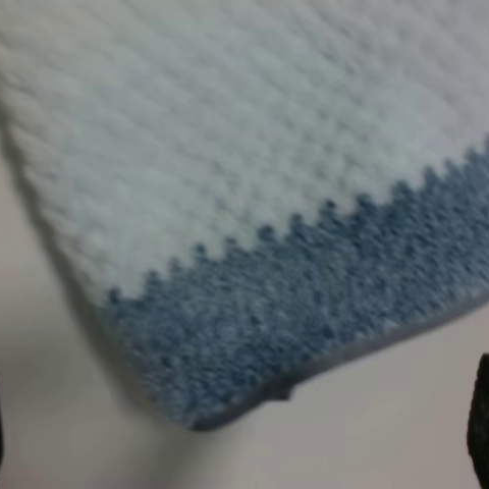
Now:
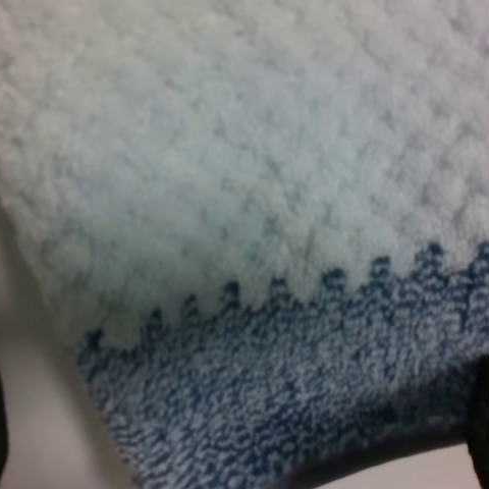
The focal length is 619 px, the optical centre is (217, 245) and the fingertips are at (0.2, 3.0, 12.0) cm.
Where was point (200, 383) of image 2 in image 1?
[189, 323]
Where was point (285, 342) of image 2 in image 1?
[244, 283]
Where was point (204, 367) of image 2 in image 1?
[191, 311]
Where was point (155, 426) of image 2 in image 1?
[162, 356]
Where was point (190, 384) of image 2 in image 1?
[183, 325]
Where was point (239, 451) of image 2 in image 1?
[224, 371]
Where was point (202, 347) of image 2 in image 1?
[188, 295]
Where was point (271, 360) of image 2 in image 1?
[236, 299]
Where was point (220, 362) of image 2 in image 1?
[202, 306]
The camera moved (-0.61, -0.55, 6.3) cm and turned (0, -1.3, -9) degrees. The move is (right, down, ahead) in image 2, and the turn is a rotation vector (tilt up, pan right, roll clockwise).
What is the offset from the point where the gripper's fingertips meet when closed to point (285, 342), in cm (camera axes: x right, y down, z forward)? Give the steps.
In image 1: (244, 283)
Lens distortion: small
Without the rotation = (244, 283) rotated by (0, 1.3, 9) degrees = (252, 288)
Parallax in y = 288 - 342 = -54 px
Pixels from centre = 288 - 245 = 43 px
Depth = (focal length * move down - pixels from centre * move ahead) / parallax = (619 * (-0.55) - 43 * 6.3) / (-54) = (-340.45 - 270.9) / (-54) = -611.35 / (-54) = 11.3 cm
Right of the camera = (x - centre x) * depth / focal length = (285 - 217) * 11.3 / 619 = 1.2 cm
Down from the camera = (y - centre y) * depth / focal length = (342 - 245) * 11.3 / 619 = 1.8 cm
From the fingertips = (right, down, depth) - fingertips = (1.2, 1.8, 11.3) - (0.2, 3.0, 12.0) = (1.0, -1.2, -0.7) cm
Between the fingers? maybe
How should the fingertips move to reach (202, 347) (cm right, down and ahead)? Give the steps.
In image 1: (188, 295)
Lens distortion: small
Without the rotation = (188, 295) rotated by (0, 1.3, 9) degrees = (195, 291)
Parallax in y = 291 - 347 = -56 px
Pixels from centre = 291 - 245 = 46 px
Depth = (focal length * move down - pixels from centre * move ahead) / parallax = (619 * (-0.55) - 46 * 6.3) / (-56) = (-340.45 - 289.8) / (-56) = -630.25 / (-56) = 11.3 cm
Right of the camera = (x - centre x) * depth / focal length = (202 - 217) * 11.3 / 619 = -0.3 cm
Down from the camera = (y - centre y) * depth / focal length = (347 - 245) * 11.3 / 619 = 1.9 cm
From the fingertips = (right, down, depth) - fingertips = (-0.3, 1.9, 11.3) - (0.2, 3.0, 12.0) = (-0.5, -1.1, -0.7) cm
Between the fingers? maybe
